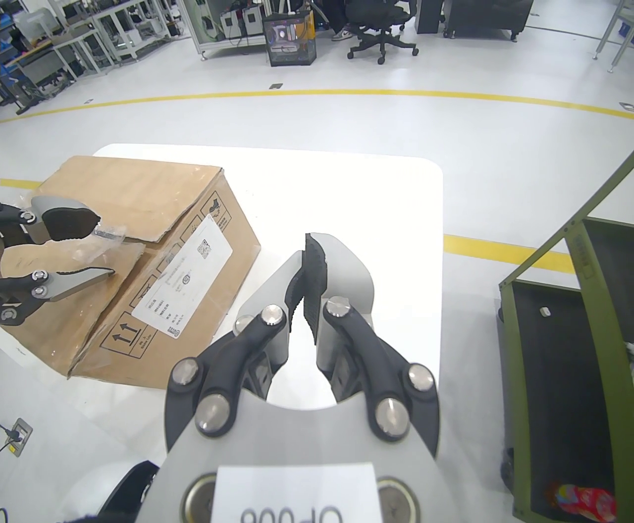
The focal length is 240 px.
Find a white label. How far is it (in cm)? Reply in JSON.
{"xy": [191, 277], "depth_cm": 27.1}
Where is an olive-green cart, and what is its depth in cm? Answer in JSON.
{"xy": [544, 297], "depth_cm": 73.2}
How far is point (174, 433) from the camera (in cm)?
5.8
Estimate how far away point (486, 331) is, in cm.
82.4
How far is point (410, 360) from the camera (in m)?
0.281
